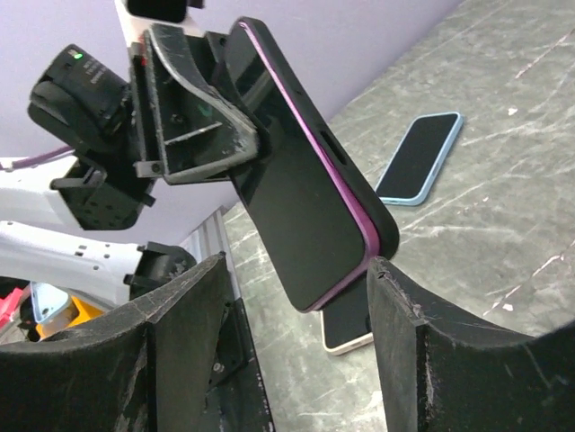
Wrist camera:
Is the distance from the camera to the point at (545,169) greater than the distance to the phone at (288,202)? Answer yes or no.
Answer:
yes
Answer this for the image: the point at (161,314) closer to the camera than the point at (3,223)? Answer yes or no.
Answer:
yes
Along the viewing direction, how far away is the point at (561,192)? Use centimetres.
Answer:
35.2 centimeters
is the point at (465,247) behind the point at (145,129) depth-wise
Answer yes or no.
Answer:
yes
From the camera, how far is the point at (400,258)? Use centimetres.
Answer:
43.3 centimeters
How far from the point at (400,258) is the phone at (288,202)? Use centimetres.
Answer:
27.8 centimeters
